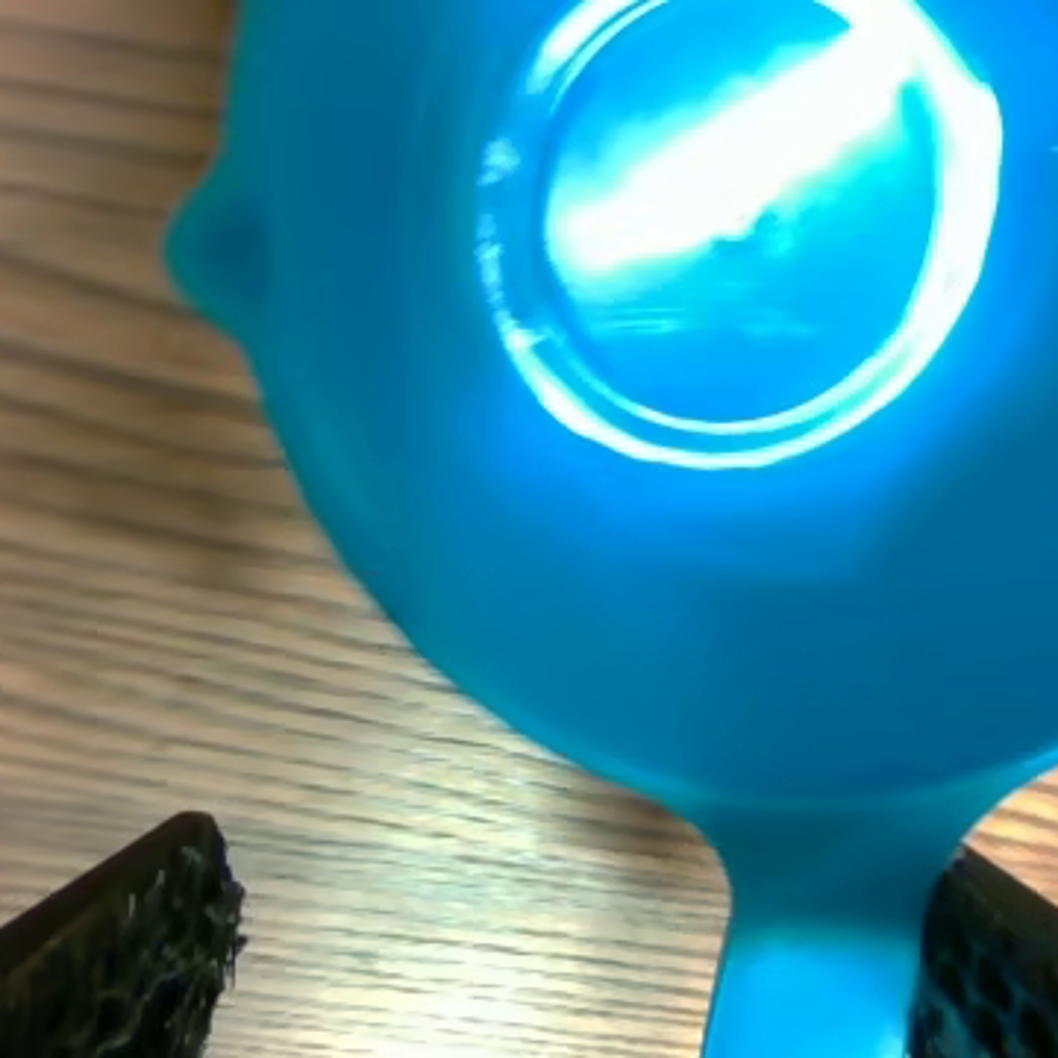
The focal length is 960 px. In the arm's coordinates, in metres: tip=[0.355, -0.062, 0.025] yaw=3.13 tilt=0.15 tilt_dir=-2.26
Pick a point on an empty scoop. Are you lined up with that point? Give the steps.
Empty scoop: pixel (800, 645)
Spot straight below the gripper: (539, 707)
Gap right in the picture ~ 0.027 m
Gap up in the picture ~ 0.017 m
Picture right, in the arm's axes = (cos(yaw), sin(yaw)) = (cos(3.13), sin(3.13)) = (-1.000, 0.012)
Picture up, in the arm's axes = (-sin(yaw), cos(yaw)) = (-0.012, -1.000)
Move = gap right * picture right + gap up * picture up = 0.027 * (-1.000, 0.012) + 0.017 * (-0.012, -1.000) = (-0.027, -0.017) m
Goal = tip + move = (0.355, -0.062) + (-0.027, -0.017) = (0.328, -0.079) m
Distance to move = sqrt((-0.027)**2 + (-0.017)**2) = 0.032 m
Lined up (within 0.02 m)? 0.032 >= 0.02, so no
